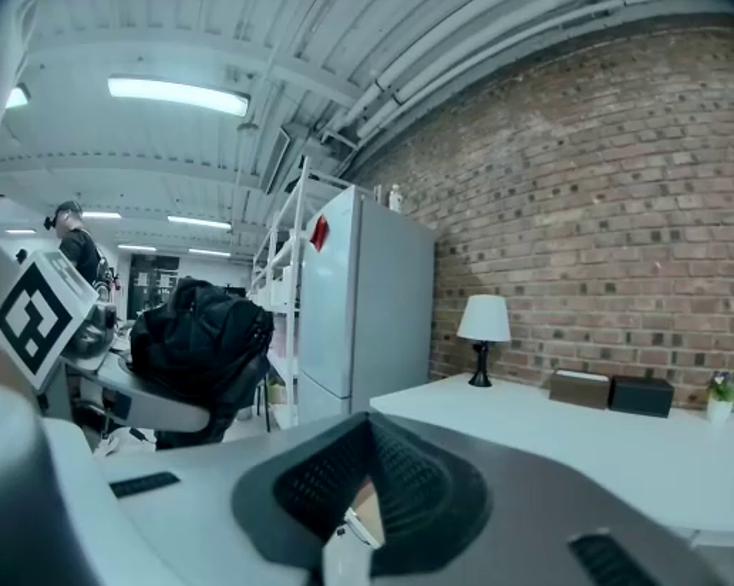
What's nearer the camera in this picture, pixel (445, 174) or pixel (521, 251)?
Pixel (521, 251) is nearer.

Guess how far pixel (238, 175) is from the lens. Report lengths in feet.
That's 7.8ft.

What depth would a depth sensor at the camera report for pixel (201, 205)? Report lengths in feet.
Estimated at 11.1ft.

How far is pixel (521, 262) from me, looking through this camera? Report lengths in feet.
Roughly 2.7ft.

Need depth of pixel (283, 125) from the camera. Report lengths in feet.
Maybe 5.7ft.

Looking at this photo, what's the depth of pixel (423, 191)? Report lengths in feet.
It's roughly 4.4ft from the lens.

